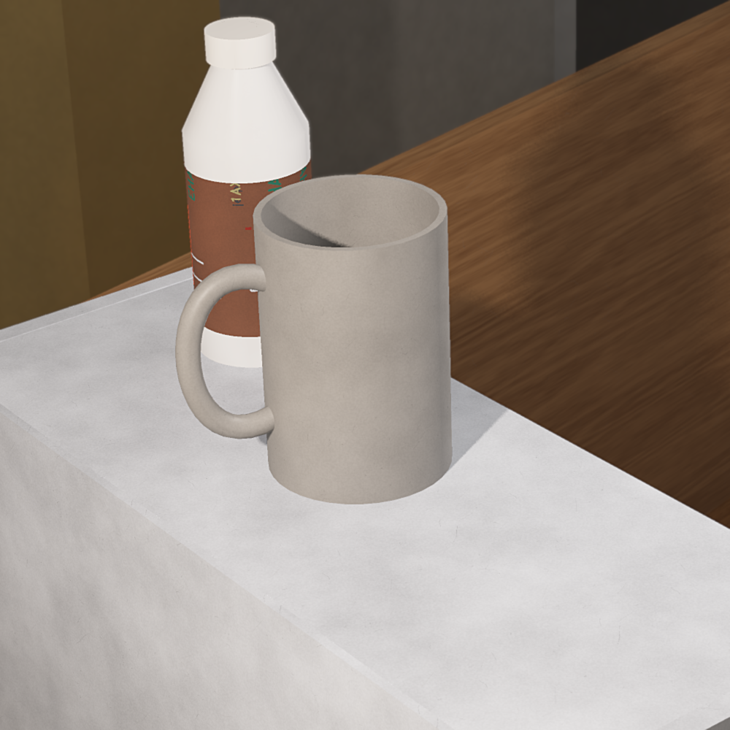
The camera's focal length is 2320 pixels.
**Need depth of the bottle near x=238, y=170 from the camera.
(a) 196.5 cm
(b) 98.9 cm
(c) 49.8 cm
(d) 390.5 cm**
(b) 98.9 cm

**What depth would a depth sensor at the camera report for the mug near x=341, y=339?
(a) 193.2 cm
(b) 88.8 cm**
(b) 88.8 cm

**Compared with the surface at x=83, y=39, is the surface at x=125, y=493 closer to the camera?
(a) No
(b) Yes**
(b) Yes

**Find the real distance, not the image one, between the bottle near x=238, y=170 and the surface at x=83, y=39.
(a) 255.9 cm
(b) 127.5 cm
(c) 513.5 cm
(d) 63.6 cm**
(b) 127.5 cm

**Depth estimate for the surface at x=548, y=563, please.
(a) 87.6 cm
(b) 157.9 cm**
(a) 87.6 cm

